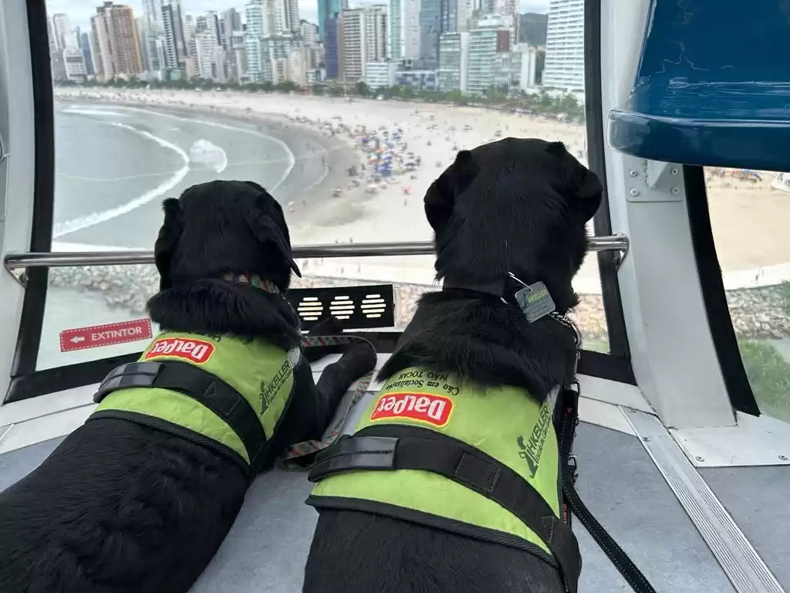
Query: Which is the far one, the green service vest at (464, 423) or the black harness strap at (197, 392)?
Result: the black harness strap
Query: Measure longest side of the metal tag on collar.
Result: 56 mm
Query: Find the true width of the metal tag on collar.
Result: 34 mm
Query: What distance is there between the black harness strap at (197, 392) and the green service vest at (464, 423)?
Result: 332 mm
